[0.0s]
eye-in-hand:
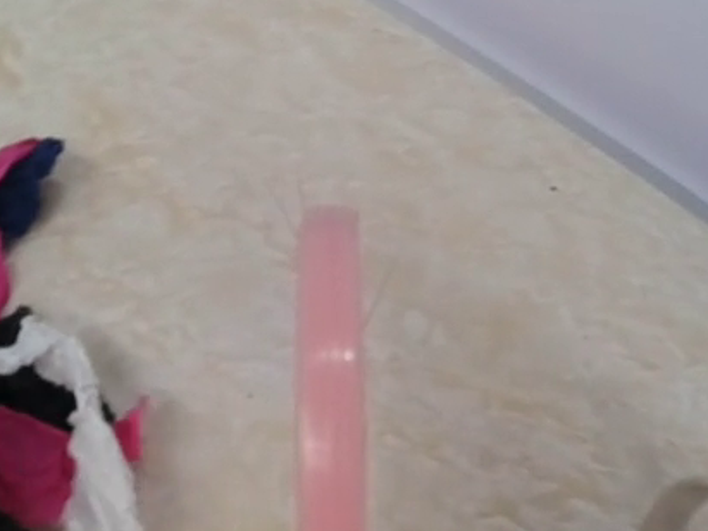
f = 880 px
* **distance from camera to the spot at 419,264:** 44 centimeters
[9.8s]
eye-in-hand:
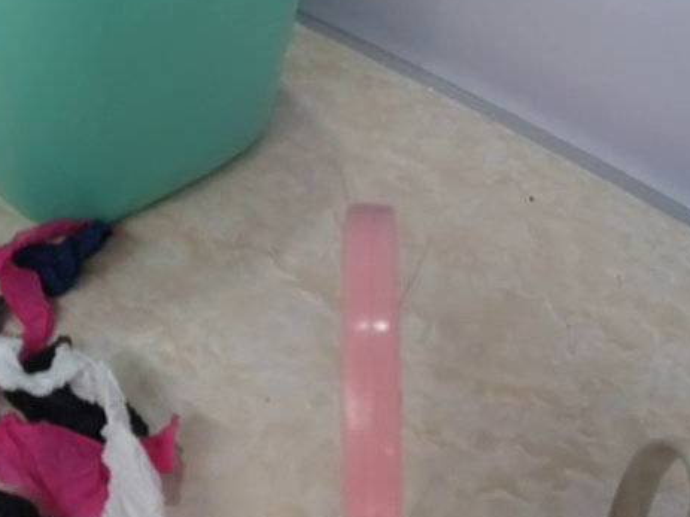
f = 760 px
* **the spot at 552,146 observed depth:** 55 centimeters
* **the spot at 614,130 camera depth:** 54 centimeters
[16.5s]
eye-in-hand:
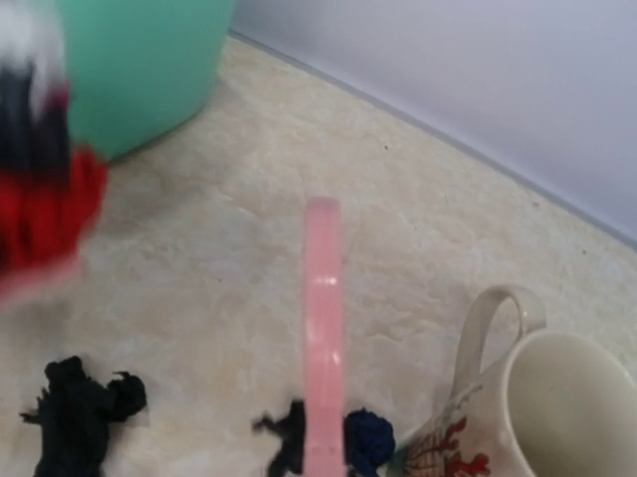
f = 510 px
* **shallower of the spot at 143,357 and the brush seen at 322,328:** the brush seen at 322,328
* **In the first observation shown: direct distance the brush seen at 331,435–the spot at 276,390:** 26 centimeters
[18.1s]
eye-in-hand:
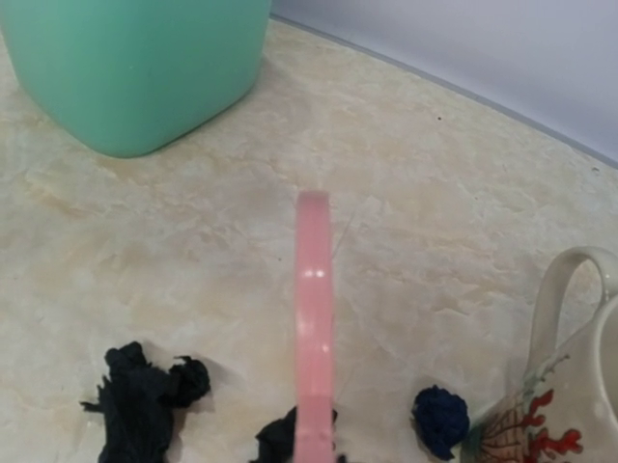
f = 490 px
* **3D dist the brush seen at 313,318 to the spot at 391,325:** 21 centimeters
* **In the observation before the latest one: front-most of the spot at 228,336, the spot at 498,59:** the spot at 228,336
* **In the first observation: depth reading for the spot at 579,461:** 41 centimeters
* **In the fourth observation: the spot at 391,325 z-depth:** 32 centimeters
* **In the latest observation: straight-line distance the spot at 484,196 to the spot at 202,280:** 25 centimeters
